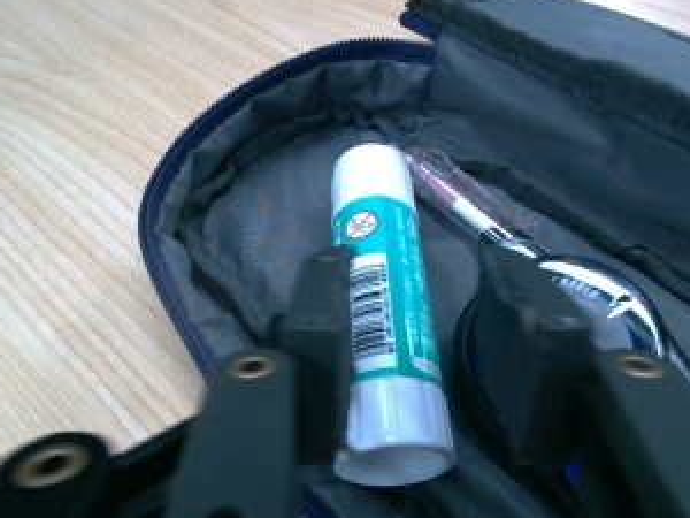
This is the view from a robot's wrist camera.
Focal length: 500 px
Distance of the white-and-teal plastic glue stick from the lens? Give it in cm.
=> About 10.2 cm.
